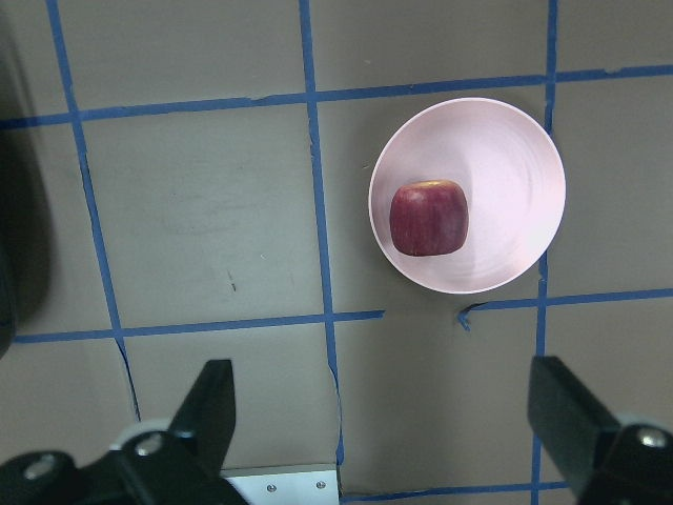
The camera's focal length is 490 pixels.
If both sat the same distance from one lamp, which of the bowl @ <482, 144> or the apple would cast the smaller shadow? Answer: the apple
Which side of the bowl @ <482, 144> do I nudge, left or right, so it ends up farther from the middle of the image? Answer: left
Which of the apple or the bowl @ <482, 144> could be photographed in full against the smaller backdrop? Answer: the apple
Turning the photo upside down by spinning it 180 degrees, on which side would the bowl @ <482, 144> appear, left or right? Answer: left
